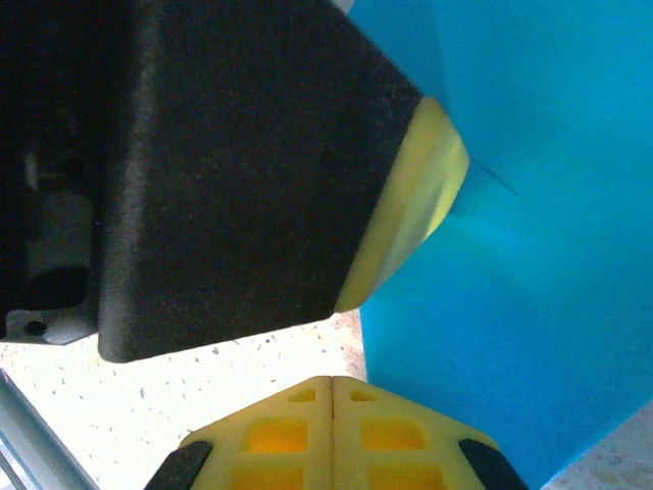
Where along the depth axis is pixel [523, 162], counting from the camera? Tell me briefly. Pixel [523, 162] sits about 8.0 cm away.
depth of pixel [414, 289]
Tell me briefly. Pixel [414, 289] sits about 9.3 cm away.
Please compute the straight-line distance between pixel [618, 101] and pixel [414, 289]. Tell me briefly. That's roughly 5.3 cm.
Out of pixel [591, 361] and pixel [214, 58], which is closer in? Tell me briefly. Pretty sure it's pixel [214, 58].
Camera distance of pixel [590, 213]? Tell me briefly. Around 7.5 cm.
